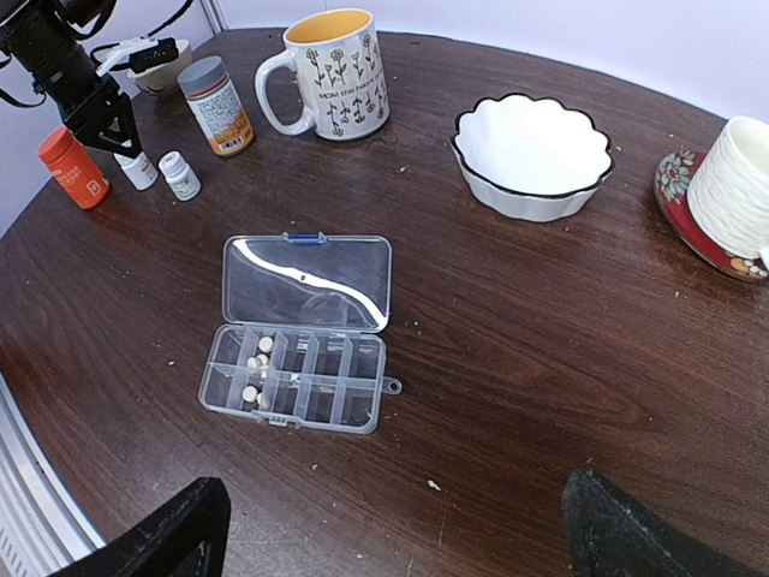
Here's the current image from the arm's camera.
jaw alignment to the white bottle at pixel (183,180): Left: 219mm and up: 35mm.
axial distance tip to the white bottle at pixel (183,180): 327mm.
